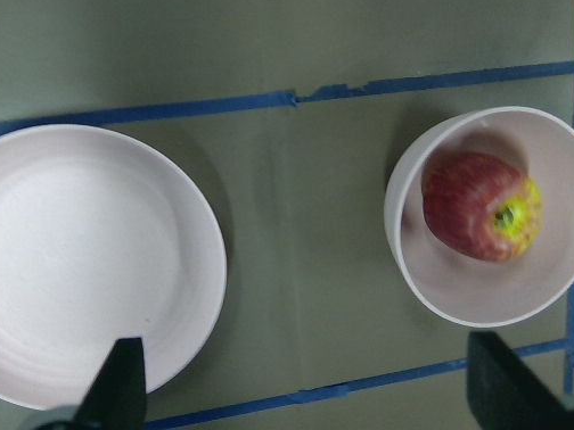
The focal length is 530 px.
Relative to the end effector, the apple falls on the right.
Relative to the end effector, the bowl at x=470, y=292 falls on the right.
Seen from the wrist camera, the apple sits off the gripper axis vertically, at 7 millimetres up.
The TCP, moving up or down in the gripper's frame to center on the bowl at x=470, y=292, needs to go 63 millimetres down.
